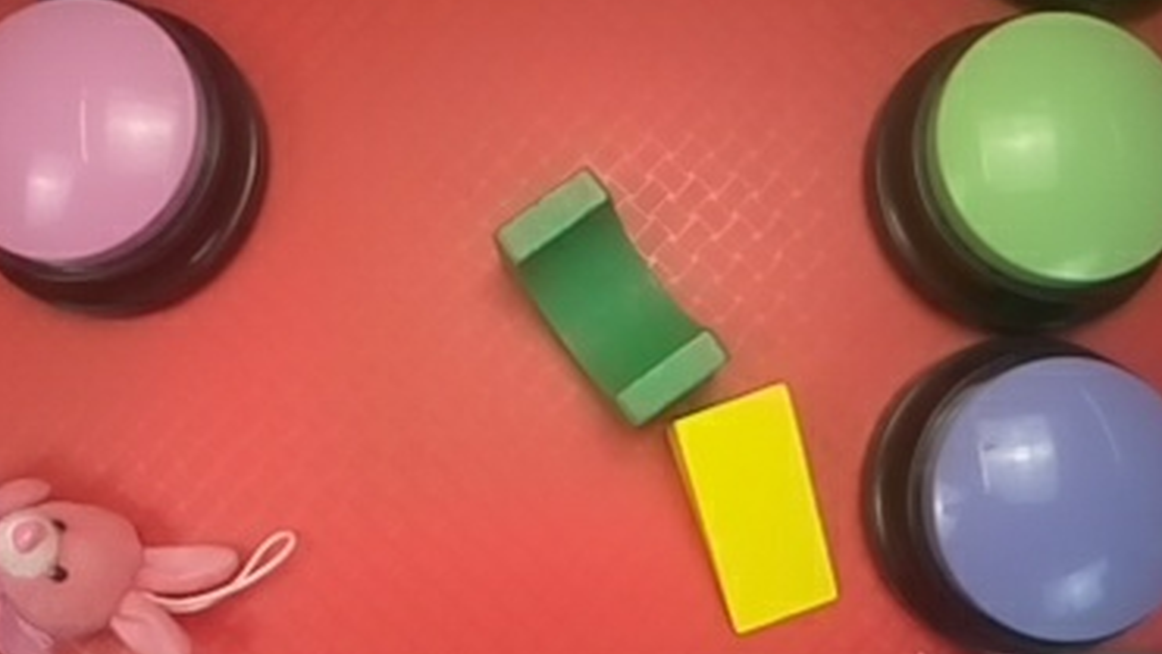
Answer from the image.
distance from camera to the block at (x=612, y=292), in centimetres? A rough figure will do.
Its depth is about 27 centimetres.
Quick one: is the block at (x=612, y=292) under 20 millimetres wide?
no
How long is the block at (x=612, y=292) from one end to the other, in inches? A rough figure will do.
2 inches or so.
